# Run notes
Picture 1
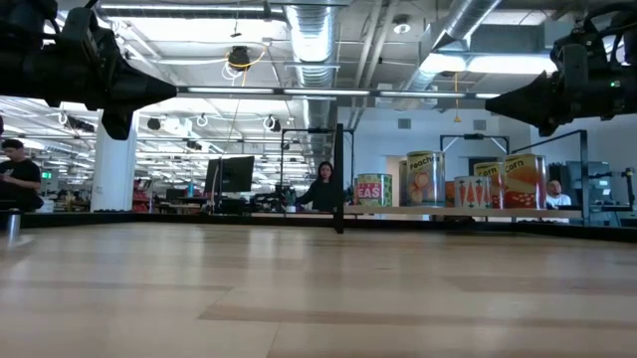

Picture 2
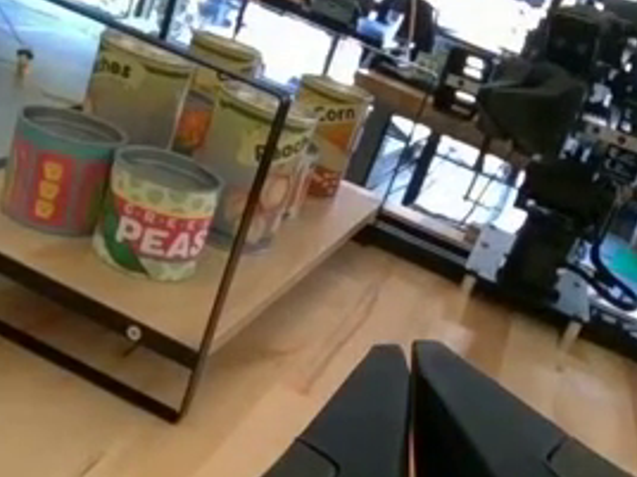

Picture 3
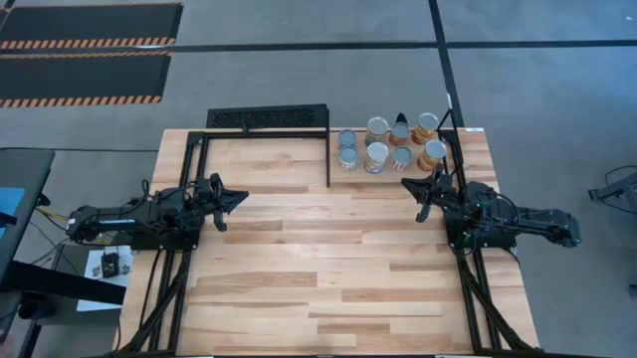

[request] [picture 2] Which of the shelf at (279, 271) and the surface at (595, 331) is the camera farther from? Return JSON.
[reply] {"estimate": "surface at (595, 331)"}
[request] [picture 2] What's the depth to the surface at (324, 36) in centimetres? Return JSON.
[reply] {"estimate_cm": 392.2}
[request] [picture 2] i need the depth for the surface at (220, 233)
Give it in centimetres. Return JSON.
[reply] {"estimate_cm": 46.0}
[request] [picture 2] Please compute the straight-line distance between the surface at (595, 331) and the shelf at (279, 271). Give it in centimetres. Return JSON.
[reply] {"estimate_cm": 37.0}
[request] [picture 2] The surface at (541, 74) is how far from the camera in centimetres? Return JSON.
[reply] {"estimate_cm": 57.5}
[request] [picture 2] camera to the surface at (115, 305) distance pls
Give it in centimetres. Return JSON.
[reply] {"estimate_cm": 40.0}
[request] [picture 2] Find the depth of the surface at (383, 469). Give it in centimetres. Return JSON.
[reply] {"estimate_cm": 6.8}
